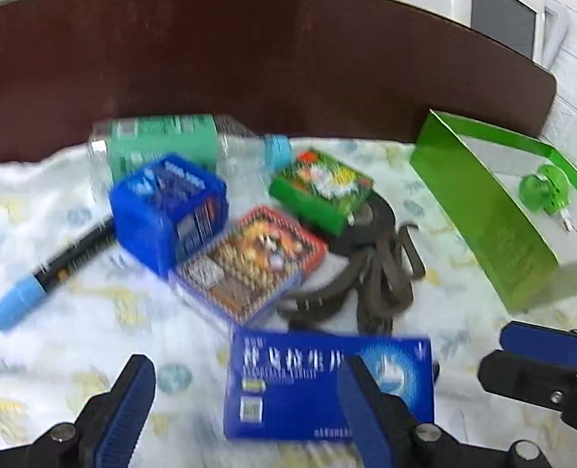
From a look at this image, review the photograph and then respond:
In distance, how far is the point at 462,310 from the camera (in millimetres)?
240

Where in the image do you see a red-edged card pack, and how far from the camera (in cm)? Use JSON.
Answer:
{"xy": [251, 263], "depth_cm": 21.0}

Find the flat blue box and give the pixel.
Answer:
[329, 388]

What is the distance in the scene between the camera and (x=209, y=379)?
0.17 metres

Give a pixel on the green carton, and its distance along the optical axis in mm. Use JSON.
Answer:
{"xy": [483, 223], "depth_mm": 277}

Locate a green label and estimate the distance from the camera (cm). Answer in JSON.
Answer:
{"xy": [164, 150], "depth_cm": 22.3}

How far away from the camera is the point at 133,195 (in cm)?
18.3

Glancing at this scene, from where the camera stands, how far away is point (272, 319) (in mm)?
204

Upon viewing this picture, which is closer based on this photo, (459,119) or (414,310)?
(414,310)

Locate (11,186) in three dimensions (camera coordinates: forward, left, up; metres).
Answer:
(0.217, 0.215, 0.045)

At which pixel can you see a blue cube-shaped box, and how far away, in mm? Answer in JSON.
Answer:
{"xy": [167, 214], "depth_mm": 178}

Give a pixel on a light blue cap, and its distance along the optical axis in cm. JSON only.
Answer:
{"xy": [18, 303], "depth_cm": 16.1}

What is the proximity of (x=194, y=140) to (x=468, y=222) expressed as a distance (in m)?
0.24

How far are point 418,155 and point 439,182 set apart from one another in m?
0.04

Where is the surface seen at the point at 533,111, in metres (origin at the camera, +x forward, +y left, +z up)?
(0.388, -0.342, 0.178)

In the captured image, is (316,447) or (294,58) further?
(294,58)

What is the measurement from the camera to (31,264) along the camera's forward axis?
0.637 ft

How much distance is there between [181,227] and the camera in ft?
0.61

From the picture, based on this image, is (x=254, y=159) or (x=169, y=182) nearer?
(x=169, y=182)

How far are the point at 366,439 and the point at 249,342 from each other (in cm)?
9.3

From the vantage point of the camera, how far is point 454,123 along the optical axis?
1.138 feet

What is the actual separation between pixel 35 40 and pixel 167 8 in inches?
3.82

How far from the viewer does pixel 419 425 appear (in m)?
0.07
